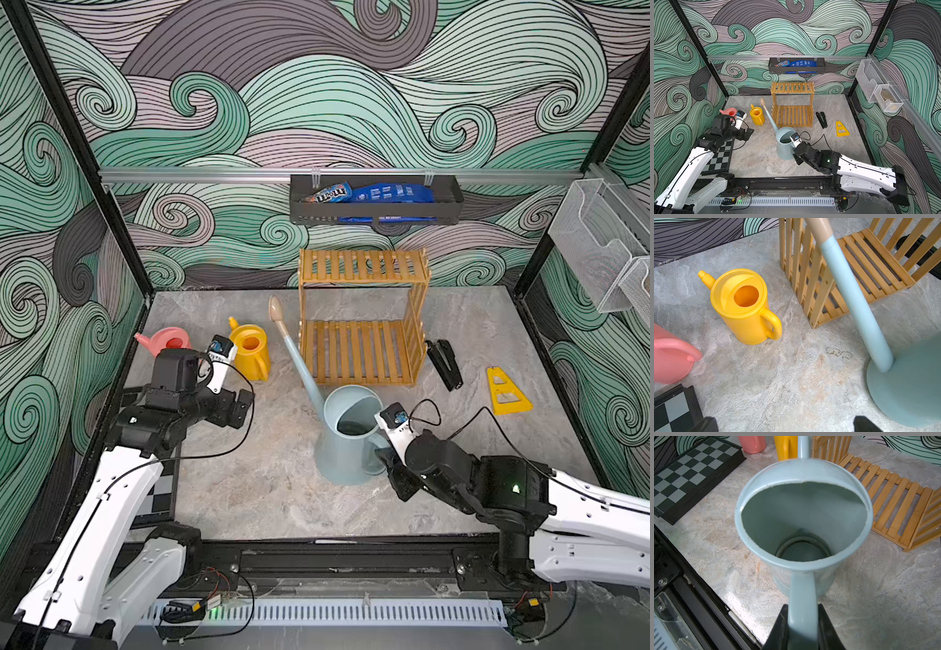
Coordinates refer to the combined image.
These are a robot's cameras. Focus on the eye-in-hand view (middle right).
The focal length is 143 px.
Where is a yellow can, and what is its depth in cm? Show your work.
Position in the image: (746, 308)
Opposite edges: (719, 314), (767, 292)
Size in the image = √((767 - 719)² + (314 - 292)²) = 53 px
True size ≈ 8.3 cm
Depth = focal length × true size / size in the image = 143 × 8.3 / 53 = 22.4 cm
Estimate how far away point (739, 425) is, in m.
0.28
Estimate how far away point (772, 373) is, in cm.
30.7
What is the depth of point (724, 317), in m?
0.23
